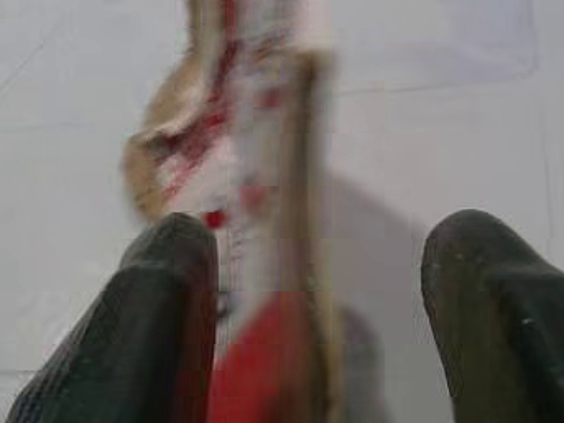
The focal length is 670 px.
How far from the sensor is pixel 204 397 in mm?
82

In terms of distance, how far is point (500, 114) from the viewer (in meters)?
0.211

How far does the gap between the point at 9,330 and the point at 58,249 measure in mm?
31

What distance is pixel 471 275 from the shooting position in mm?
83

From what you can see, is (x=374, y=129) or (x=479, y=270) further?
(x=374, y=129)

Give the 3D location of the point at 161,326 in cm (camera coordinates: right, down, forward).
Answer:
(-1.2, 1.2, 6.9)

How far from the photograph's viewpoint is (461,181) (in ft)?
0.625

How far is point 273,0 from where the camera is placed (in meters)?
0.164

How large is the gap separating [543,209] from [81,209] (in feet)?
0.455

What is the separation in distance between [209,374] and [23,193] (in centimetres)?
16.0

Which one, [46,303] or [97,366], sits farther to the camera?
[46,303]

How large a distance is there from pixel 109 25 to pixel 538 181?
213mm

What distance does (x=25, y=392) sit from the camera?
66 mm

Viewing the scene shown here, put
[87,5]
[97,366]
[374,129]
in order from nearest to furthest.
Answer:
[97,366] < [374,129] < [87,5]

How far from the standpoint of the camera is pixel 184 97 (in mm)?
200

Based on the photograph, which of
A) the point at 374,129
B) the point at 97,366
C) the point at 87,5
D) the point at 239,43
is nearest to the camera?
the point at 97,366

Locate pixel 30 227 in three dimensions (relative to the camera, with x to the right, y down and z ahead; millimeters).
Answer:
(-80, 5, 213)

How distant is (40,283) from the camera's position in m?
0.193

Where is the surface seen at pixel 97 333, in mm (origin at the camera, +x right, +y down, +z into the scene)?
(-19, 12, 68)

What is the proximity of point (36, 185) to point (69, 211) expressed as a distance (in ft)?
0.070

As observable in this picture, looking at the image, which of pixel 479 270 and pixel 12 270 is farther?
pixel 12 270

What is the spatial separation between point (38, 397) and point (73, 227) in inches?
6.04

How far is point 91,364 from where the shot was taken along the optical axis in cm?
6.4
